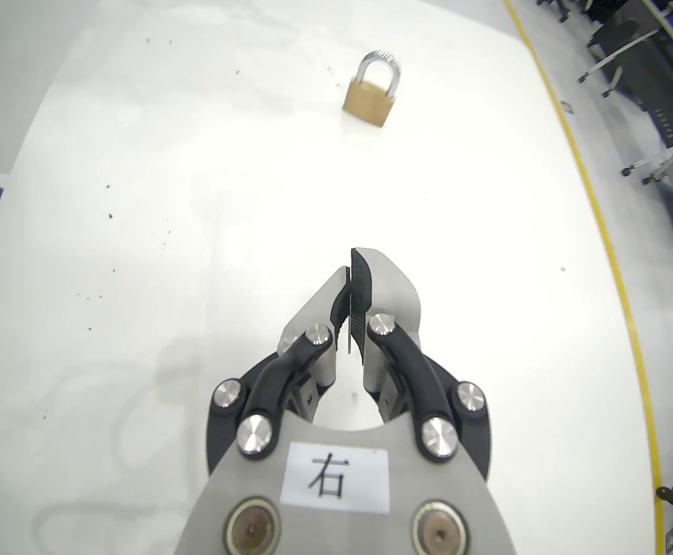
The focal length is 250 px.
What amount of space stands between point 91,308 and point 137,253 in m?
0.044

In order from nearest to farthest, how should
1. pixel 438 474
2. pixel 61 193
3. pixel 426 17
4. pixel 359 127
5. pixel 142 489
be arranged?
1. pixel 438 474
2. pixel 142 489
3. pixel 61 193
4. pixel 359 127
5. pixel 426 17

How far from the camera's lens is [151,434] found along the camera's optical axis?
13.8 cm

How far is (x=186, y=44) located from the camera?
0.748 feet

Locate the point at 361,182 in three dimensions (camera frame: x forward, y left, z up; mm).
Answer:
(216, -24, 68)

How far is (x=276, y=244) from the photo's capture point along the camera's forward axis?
18.6 centimetres

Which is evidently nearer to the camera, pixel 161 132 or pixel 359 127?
pixel 161 132

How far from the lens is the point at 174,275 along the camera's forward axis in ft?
0.548

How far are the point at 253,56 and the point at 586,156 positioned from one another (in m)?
2.256

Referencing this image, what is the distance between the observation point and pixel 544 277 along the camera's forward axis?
0.747ft

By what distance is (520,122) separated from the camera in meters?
0.285

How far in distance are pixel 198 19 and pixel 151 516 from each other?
0.410m

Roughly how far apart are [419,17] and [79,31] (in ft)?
1.271

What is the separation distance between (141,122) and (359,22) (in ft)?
0.867

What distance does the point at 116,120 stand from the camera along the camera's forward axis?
0.632ft

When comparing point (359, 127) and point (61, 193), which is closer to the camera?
point (61, 193)

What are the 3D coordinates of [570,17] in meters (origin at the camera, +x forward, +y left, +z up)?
(2.422, -2.644, 2.721)

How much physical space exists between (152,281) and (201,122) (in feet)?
0.446

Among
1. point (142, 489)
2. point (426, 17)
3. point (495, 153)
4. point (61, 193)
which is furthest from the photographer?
point (426, 17)

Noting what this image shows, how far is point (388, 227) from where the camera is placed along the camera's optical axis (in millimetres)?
208

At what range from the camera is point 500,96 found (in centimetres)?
29.1

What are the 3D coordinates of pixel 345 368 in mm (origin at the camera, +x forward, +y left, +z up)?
(169, -8, -72)

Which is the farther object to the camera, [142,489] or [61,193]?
[61,193]
